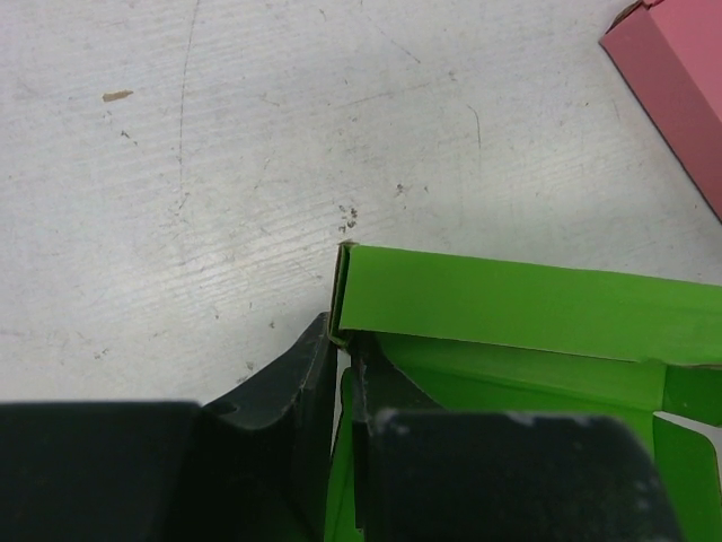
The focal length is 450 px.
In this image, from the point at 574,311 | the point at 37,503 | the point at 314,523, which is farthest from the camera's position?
the point at 574,311

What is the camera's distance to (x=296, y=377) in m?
0.091

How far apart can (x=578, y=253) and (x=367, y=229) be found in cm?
9.7

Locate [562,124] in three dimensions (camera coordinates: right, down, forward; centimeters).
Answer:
(9.4, -6.9, 20.2)

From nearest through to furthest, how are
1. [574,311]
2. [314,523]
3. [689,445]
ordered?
[314,523] < [574,311] < [689,445]

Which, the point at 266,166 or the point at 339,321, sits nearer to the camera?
the point at 339,321

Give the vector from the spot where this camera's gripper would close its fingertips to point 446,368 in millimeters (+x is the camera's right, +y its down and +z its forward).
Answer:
(40, 20, 29)

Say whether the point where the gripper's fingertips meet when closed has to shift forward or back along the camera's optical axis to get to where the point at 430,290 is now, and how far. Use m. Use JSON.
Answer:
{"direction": "back", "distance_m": 0.042}

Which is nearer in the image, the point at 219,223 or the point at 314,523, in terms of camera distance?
the point at 314,523

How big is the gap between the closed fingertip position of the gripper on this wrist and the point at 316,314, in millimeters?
43

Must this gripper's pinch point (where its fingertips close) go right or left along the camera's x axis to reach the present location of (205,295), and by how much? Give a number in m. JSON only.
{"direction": "left", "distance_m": 0.059}

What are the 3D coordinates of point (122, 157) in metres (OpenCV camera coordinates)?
(-0.100, -0.050, 0.186)

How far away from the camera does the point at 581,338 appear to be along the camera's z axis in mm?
101

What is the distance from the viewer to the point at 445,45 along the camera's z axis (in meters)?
0.200

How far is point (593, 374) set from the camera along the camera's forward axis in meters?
0.180

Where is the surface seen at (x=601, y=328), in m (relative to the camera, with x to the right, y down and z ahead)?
(0.056, 0.012, 0.101)

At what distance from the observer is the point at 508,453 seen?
0.031 meters

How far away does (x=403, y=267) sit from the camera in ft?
0.359

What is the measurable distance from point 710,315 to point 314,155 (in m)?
0.149

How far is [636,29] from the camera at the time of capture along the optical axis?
189mm

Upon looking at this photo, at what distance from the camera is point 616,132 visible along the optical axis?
20.4cm

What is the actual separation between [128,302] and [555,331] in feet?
0.538

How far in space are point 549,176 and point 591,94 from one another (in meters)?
0.045

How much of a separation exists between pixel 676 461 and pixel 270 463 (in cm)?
19.7

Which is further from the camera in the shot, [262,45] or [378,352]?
[262,45]

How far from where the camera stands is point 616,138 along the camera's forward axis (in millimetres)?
204

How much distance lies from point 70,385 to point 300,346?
12.7 cm
